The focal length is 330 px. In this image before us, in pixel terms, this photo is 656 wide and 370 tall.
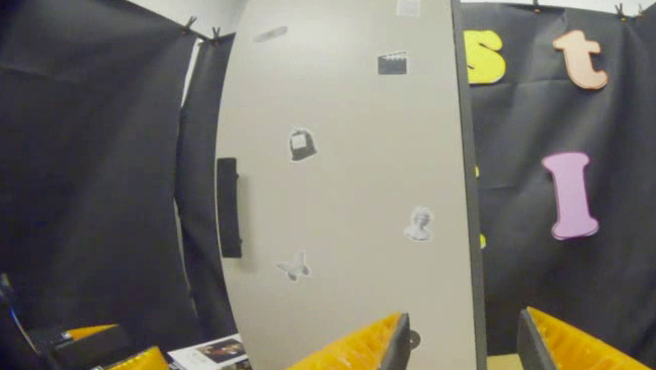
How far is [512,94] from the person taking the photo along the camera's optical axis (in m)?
0.89

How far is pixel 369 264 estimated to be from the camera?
48.3cm

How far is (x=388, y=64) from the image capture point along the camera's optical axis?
0.49 metres

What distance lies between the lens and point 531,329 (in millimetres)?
100

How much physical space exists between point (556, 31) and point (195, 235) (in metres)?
1.63

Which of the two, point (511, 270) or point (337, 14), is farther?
point (511, 270)

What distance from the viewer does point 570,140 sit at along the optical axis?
76.6 cm

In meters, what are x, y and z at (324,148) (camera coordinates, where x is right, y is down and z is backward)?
(-0.007, -0.063, -0.504)

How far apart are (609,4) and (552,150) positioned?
791mm

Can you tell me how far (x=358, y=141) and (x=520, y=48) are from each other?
0.84 meters

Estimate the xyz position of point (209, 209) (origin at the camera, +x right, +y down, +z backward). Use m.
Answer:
(-0.482, 0.102, -1.232)

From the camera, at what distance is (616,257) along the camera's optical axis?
65.8 centimetres

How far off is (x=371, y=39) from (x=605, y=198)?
2.729 feet

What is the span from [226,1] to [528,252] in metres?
2.18

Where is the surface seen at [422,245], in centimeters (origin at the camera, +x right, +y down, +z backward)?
(14.1, 10.6, -47.1)

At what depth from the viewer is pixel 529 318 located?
0.357 feet

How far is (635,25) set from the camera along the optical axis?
2.110 ft

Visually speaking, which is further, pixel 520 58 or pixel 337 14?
pixel 520 58

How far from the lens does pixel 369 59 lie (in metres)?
0.50

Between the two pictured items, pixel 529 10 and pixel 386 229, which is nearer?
pixel 386 229

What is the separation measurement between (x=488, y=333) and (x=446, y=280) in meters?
0.63
